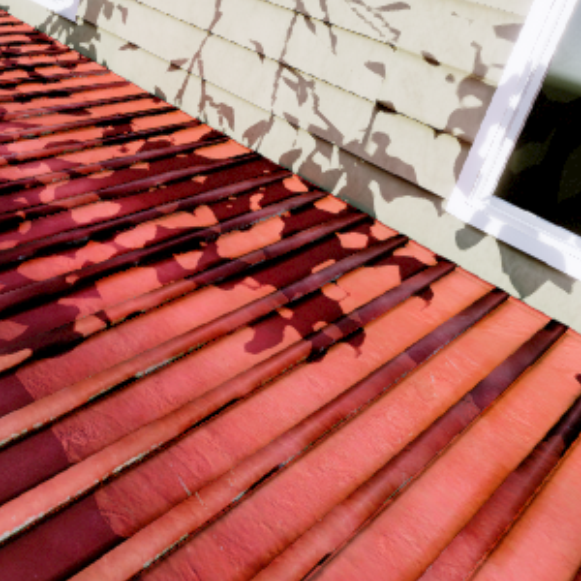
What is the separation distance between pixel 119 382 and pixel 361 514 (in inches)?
28.7

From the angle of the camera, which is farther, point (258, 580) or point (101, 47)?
point (101, 47)

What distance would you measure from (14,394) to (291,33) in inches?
83.1

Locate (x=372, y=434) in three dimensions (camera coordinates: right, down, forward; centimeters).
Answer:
(23, 39, 177)

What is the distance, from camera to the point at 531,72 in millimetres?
2258

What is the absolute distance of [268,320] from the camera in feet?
6.87

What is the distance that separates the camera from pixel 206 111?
338 centimetres

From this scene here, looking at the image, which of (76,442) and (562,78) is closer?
(76,442)

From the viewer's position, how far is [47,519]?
142cm

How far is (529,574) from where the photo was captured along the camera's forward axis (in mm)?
1506

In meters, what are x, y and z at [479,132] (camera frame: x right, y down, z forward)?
(0.74, -0.63, 2.41)

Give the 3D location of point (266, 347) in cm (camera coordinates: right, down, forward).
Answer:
(-8, 17, 199)

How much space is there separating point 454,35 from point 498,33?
0.60 ft

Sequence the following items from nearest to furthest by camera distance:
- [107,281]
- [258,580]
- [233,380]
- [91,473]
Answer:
[258,580] → [91,473] → [233,380] → [107,281]

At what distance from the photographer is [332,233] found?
103 inches

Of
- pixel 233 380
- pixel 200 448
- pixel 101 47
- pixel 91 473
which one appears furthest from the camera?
pixel 101 47

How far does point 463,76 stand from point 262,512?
1818mm

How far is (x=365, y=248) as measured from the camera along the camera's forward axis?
8.42ft

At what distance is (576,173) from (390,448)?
128cm

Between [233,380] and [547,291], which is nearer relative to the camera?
[233,380]

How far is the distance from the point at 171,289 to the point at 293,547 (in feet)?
3.21

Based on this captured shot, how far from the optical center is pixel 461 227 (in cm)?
254

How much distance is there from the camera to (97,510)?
146cm
